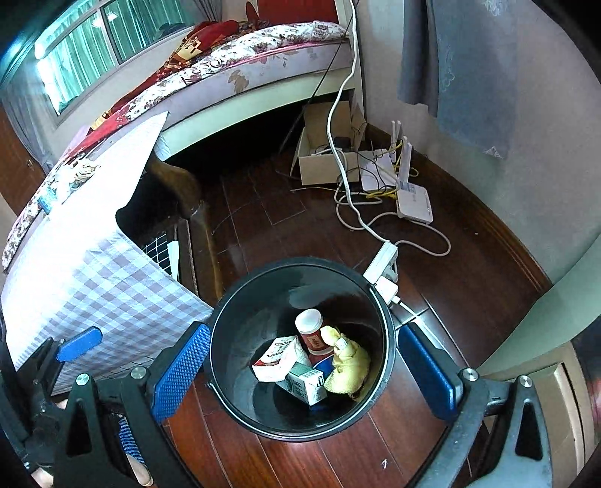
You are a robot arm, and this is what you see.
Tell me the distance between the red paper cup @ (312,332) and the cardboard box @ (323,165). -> 52.8 centimeters
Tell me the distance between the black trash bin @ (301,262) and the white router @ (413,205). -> 45.3 centimeters
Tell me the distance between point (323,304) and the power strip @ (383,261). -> 18.1 centimeters
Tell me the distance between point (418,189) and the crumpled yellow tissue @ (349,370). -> 57.5 centimeters
